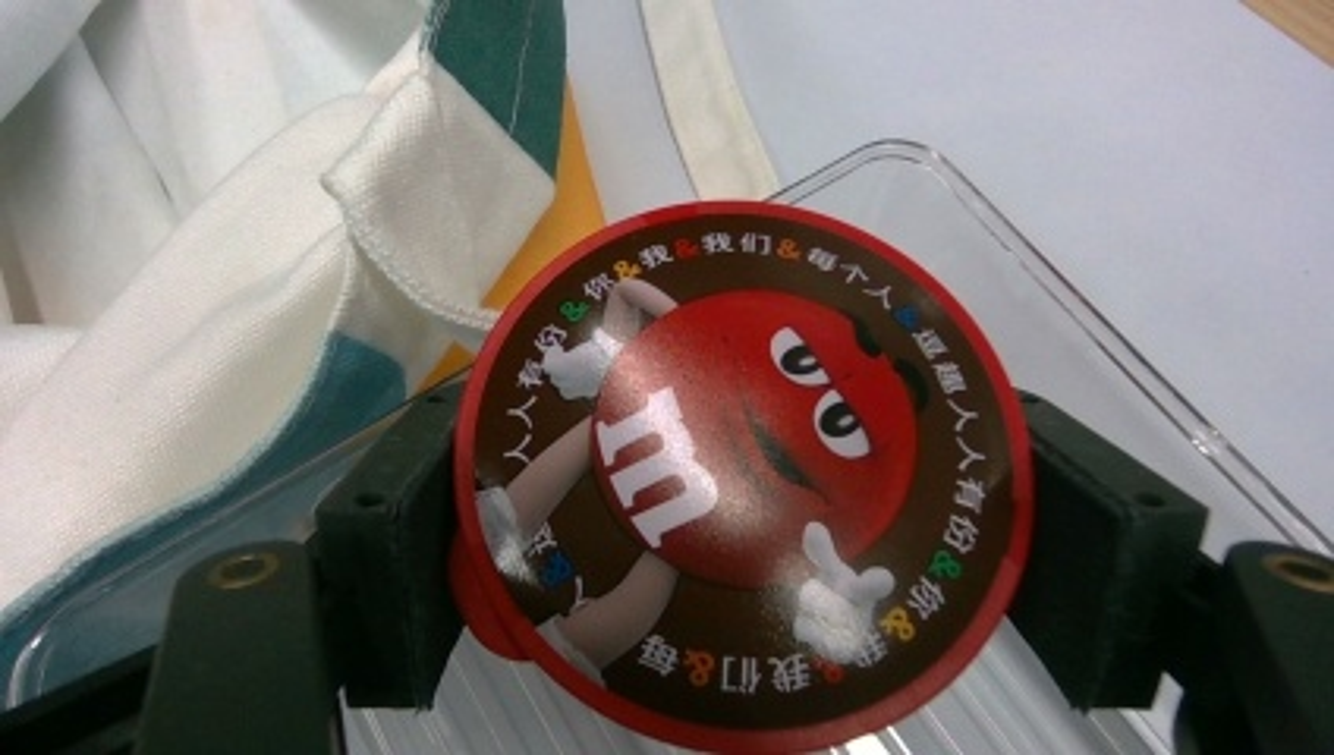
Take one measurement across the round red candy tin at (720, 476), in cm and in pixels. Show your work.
Physical size ≈ 6.6 cm
Edge pixels: (457, 476), (1030, 476)
Size in the image = 1030 - 457 = 573 px
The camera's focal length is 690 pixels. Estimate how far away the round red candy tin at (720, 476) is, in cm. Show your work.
Depth = focal length × physical size / size in the image = 690 × 6.6 / 573 = 7.9 cm
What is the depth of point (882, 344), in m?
0.084
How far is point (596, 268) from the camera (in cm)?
8.7
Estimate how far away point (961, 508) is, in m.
0.078
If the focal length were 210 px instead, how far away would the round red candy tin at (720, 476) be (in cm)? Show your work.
Depth = focal length × physical size / size in the image = 210 × 6.6 / 573 = 2.4 cm
